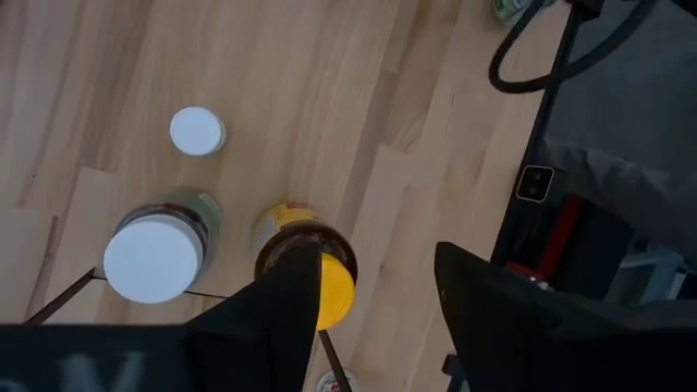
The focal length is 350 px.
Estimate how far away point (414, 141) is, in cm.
41.4
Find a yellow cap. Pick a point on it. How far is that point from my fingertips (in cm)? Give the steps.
Where the fingertips would meet: at (383, 261), depth ≈ 11.0 cm
Yellow cap: at (338, 292), depth ≈ 21.8 cm
Ahead = object depth - fingertip depth = 21.8 - 11.0 = 10.8 cm
Right of the fingertips ≈ -1.8 cm
Down from the fingertips ≈ 3.8 cm
Total distance = sqrt(ahead^2 + right^2 + down^2) = sqrt(10.8^2 + (-1.8)^2 + 3.8^2) = 11.6 cm
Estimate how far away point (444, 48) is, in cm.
40.7
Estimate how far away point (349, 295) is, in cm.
22.1
